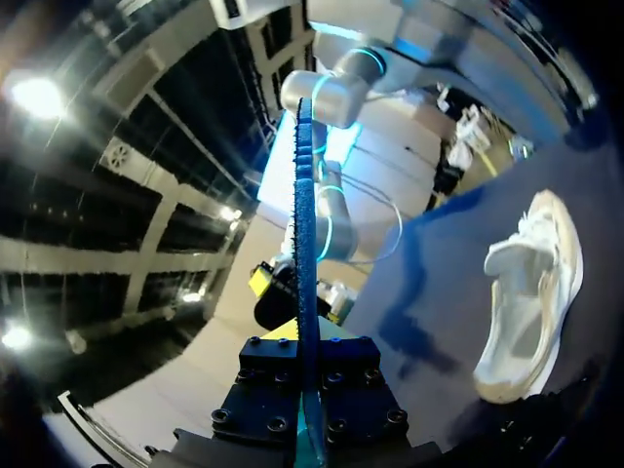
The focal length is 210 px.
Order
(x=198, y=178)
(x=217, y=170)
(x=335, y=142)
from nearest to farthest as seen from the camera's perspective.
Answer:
(x=335, y=142) → (x=198, y=178) → (x=217, y=170)

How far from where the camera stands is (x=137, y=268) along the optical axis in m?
3.347

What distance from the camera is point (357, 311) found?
0.910 metres

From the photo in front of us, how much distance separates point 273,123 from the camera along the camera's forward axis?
5.469m

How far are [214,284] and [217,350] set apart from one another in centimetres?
429.2

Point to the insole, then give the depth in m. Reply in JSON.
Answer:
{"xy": [303, 214], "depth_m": 0.077}

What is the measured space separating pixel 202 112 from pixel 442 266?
470.0 centimetres

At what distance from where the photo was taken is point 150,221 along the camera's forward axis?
3.326m

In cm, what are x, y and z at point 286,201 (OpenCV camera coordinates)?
(-23.0, -36.1, 195.1)

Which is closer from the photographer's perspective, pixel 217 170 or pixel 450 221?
pixel 450 221

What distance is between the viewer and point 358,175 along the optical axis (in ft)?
7.442

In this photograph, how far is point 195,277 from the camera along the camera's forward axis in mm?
5390

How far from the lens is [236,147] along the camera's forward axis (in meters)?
4.717

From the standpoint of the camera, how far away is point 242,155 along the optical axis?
5039mm

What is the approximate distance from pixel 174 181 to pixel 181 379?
12.016 feet

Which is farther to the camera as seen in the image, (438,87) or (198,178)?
(198,178)

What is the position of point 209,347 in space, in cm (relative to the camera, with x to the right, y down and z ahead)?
(-134.1, 144.2, 222.9)

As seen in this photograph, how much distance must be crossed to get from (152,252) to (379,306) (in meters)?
4.775
